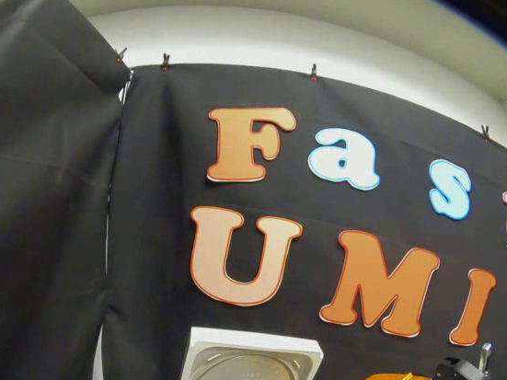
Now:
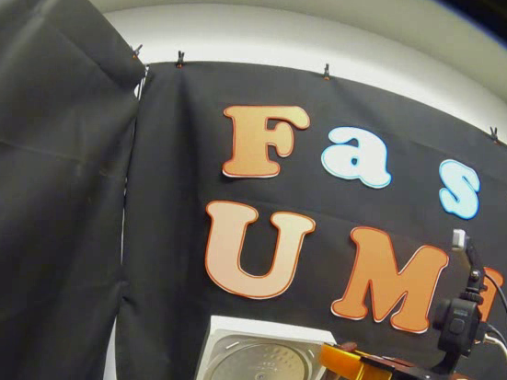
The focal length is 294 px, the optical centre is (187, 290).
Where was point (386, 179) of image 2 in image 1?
[374, 181]
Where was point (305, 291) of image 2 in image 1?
[293, 296]
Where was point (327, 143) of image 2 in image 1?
[313, 145]
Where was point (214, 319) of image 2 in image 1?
[195, 331]
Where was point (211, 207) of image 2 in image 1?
[195, 213]
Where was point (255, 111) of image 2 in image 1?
[240, 114]
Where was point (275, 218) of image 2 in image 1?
[261, 223]
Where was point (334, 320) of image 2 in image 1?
[323, 326]
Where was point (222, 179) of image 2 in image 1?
[207, 184]
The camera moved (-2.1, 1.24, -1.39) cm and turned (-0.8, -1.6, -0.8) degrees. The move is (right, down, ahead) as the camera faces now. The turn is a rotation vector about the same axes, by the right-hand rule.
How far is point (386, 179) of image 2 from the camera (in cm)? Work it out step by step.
Same point in image 1: (374, 181)
Lens distortion: too large to triangulate
Estimated depth ≈ 70.5 cm
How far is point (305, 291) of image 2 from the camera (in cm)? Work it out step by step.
Same point in image 1: (293, 296)
Lens distortion: too large to triangulate
Estimated depth ≈ 83.6 cm
